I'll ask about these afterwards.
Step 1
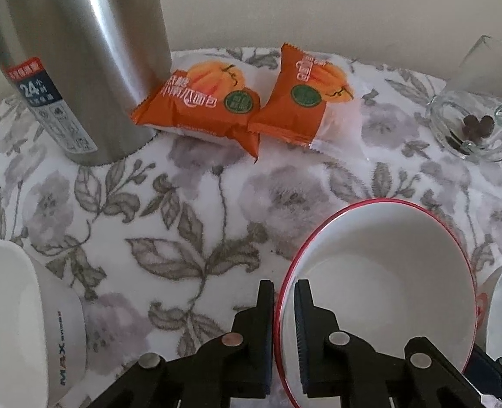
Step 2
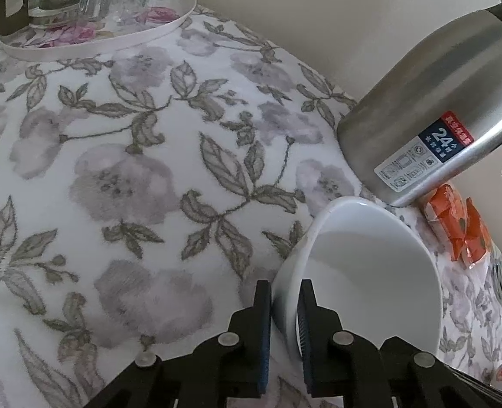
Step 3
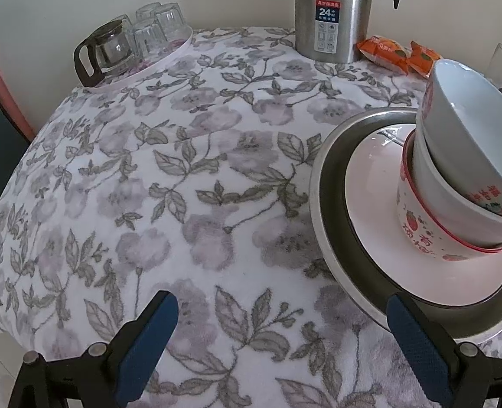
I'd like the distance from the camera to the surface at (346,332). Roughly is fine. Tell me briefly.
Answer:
19 centimetres or so.
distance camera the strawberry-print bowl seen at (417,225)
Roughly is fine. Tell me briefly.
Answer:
Looks like 15 centimetres.
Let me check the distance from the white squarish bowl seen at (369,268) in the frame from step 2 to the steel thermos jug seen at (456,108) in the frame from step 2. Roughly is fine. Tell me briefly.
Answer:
Estimated: 14 centimetres.
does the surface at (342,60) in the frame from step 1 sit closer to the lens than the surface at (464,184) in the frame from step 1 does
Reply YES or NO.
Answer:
NO
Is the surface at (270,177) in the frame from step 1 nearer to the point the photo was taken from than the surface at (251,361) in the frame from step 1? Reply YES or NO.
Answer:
NO
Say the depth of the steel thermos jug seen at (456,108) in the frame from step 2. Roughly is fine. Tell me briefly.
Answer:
Depth: 15 centimetres.
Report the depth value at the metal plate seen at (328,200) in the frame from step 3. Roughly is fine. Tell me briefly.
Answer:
Approximately 19 centimetres.
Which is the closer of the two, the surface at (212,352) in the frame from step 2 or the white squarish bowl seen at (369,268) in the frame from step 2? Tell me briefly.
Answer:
The surface at (212,352) in the frame from step 2 sits closer.
